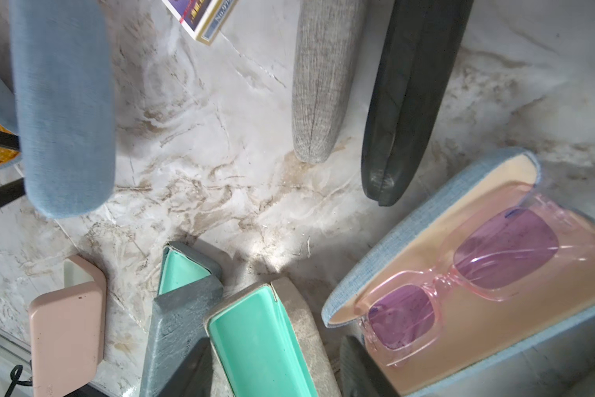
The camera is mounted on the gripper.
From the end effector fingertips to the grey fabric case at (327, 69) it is 12.8 centimetres.
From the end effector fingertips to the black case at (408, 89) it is 12.6 centimetres.
